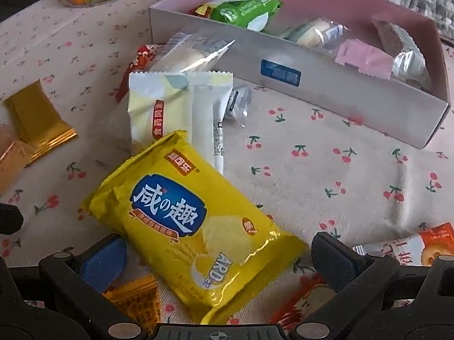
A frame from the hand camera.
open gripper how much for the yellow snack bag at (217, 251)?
approximately 5.2 cm
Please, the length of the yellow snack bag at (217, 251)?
approximately 8.5 cm
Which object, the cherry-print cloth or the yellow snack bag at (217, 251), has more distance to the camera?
the cherry-print cloth
